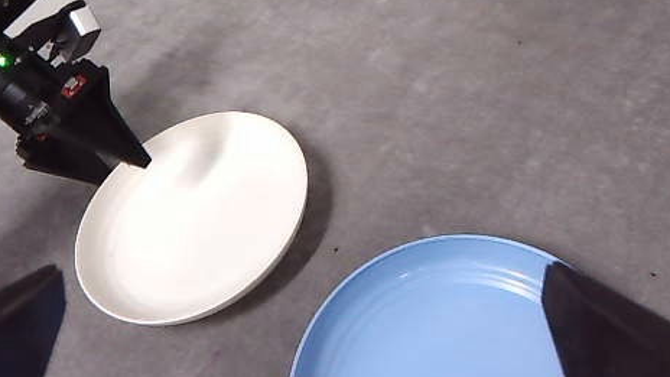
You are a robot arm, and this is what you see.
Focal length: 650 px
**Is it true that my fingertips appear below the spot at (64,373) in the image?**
no

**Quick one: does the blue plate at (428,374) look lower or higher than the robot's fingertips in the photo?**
lower

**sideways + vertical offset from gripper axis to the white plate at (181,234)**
left by 9.8 cm, down by 19.8 cm

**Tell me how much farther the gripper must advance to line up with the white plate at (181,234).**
roughly 35.3 cm

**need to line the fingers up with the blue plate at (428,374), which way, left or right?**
right

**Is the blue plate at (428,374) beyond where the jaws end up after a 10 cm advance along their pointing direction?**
yes

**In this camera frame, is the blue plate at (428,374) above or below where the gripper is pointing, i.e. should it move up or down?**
down

